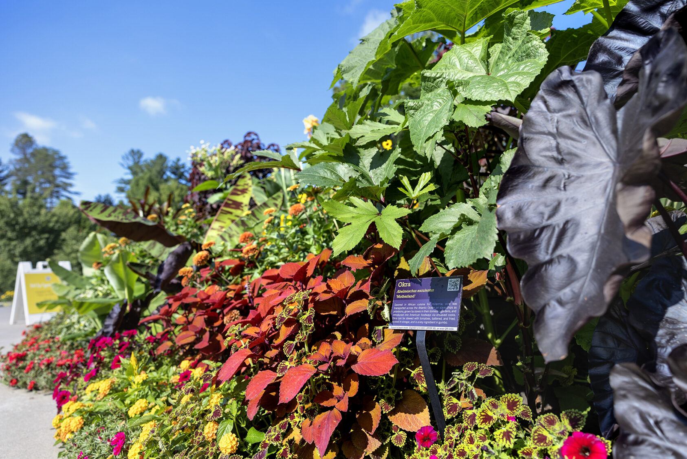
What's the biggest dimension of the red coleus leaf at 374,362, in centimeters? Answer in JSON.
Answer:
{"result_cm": 10.6}
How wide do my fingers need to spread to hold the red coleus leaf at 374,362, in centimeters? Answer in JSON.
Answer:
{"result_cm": 6.5}
